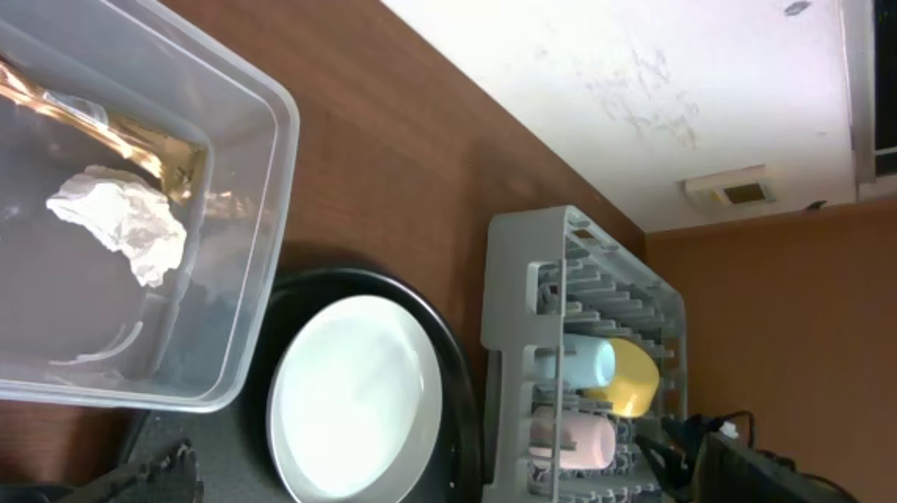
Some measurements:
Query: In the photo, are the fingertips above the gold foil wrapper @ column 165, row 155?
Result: no
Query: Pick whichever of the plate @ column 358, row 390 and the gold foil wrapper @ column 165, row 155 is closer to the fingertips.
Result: gold foil wrapper
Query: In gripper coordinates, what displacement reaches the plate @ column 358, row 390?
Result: left 82 mm, down 210 mm, forward 289 mm
